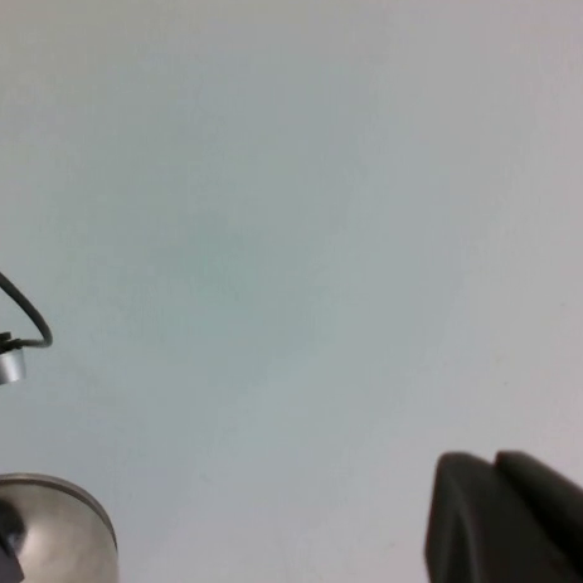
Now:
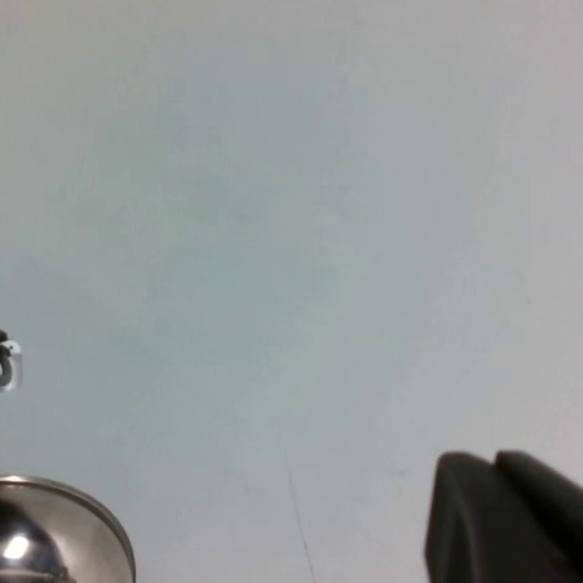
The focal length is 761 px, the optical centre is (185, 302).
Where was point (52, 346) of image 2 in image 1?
[51, 416]
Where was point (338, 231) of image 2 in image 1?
[326, 311]
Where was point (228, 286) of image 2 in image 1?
[222, 361]
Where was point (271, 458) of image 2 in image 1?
[262, 531]
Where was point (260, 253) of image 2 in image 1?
[252, 331]
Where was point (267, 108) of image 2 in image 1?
[260, 197]
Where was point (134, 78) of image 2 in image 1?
[137, 166]
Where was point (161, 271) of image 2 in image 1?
[159, 345]
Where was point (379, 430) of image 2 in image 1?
[367, 504]
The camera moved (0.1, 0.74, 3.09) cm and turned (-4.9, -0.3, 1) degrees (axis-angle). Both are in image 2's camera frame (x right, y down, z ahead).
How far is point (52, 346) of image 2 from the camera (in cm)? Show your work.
Same point in image 1: (51, 416)
Lens distortion: small
With the camera's turn undone = (51, 416) rotated by (4.9, 0.3, -1) degrees = (58, 352)
Parallax in x = 58 - 52 = 6 px, too small to triangulate
Estimated depth ≈ 66.6 cm
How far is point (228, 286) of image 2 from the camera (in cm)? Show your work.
Same point in image 1: (222, 361)
Lens distortion: small
With the camera's turn undone = (222, 361) rotated by (4.9, 0.3, -1) degrees = (226, 295)
Parallax in y = 295 - 286 = 9 px, too small to triangulate
Estimated depth ≈ 61.7 cm
